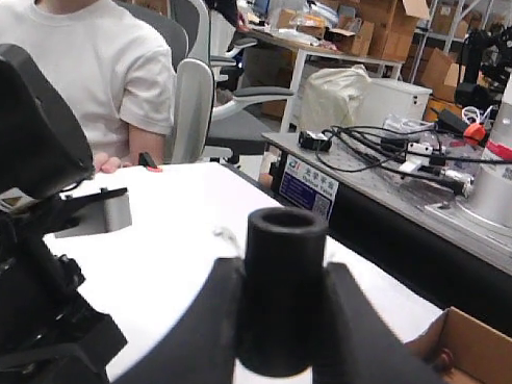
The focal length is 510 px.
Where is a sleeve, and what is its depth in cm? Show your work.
Pixel: (281, 288)
Opposite edges: (272, 377), (291, 209)
Apparent size = √((291 − 272)² + (377 − 209)²) = 169 px
Actual size ≈ 3.7 cm
Depth = focal length × actual size ÷ apparent size = 510 × 3.7 ÷ 169 = 11.2 cm
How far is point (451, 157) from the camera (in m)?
0.690
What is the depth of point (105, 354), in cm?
25.3
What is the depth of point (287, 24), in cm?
362.1
